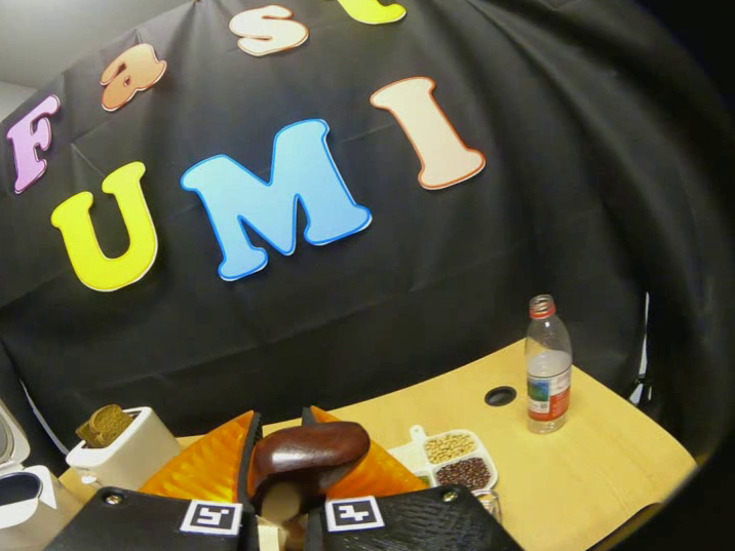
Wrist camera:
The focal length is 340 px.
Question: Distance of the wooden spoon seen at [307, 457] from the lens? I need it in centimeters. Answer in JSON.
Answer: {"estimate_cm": 7.4}

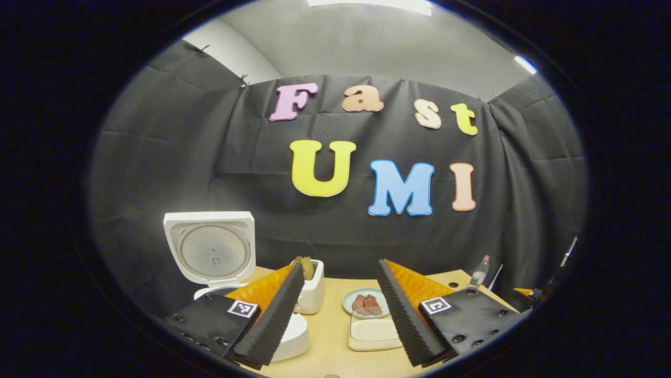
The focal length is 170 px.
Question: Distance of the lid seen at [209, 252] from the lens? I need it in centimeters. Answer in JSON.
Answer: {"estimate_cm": 33.6}

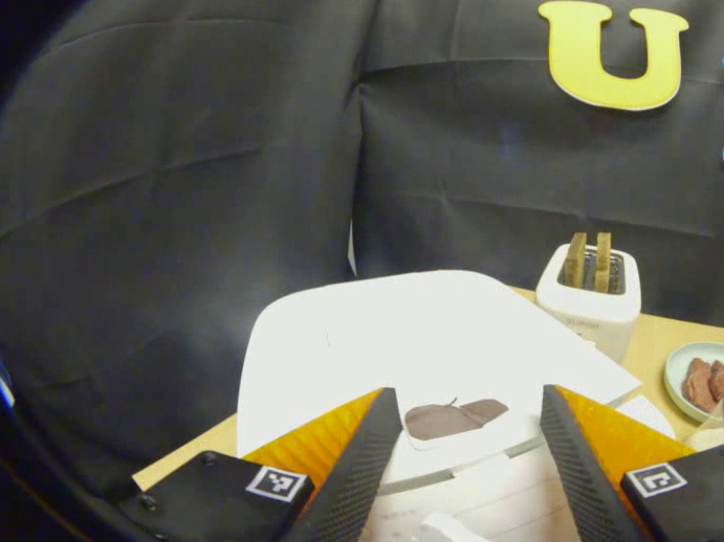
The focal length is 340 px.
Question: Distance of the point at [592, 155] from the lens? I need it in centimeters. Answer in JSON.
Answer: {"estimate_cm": 54.2}

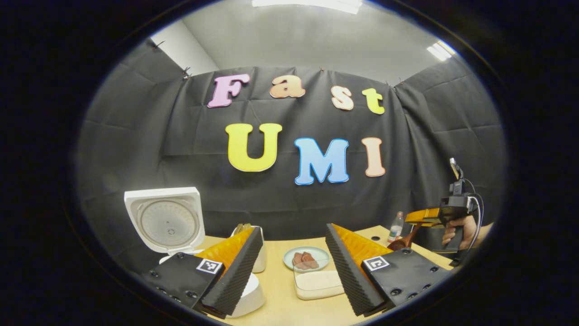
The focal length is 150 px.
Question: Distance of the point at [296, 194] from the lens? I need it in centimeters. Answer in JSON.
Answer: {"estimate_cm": 87.6}

